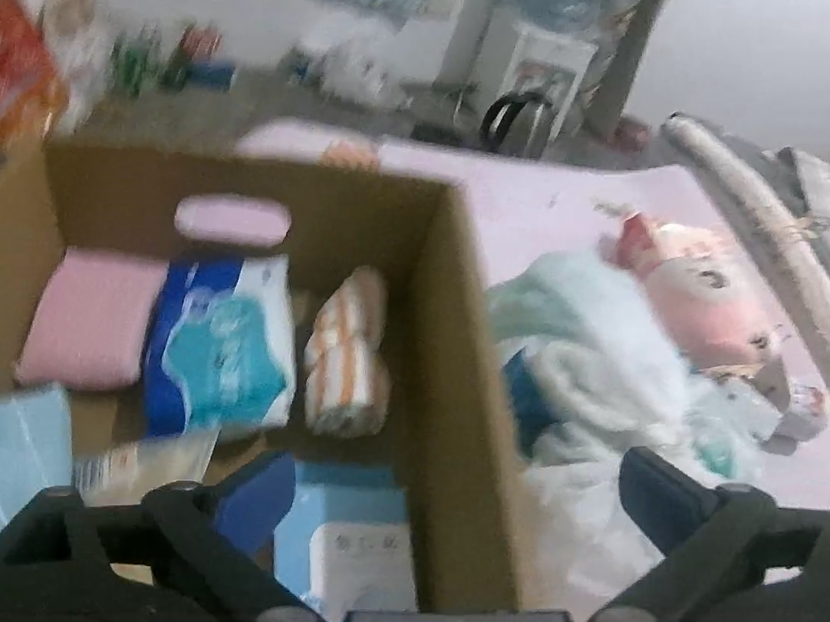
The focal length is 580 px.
Q: If a robot told to pick up whichever of the striped orange roll or the blue-white pack is on the right grabbed the wrong one, which did it grab?
A: the blue-white pack
Q: If the wrist camera were rolled a full turn about its viewing axis before the shot, which side of the pink plush toy would the blue-white pack appear on, right or left?
A: left
Q: If the picture were mirrored vertically, on which side of the pink plush toy would the striped orange roll show up, right or left?
A: left
Q: Rotate the picture 90 degrees clockwise: which edge, bottom or top, is the light blue towel seen at (0, 474) now closer to?
A: top
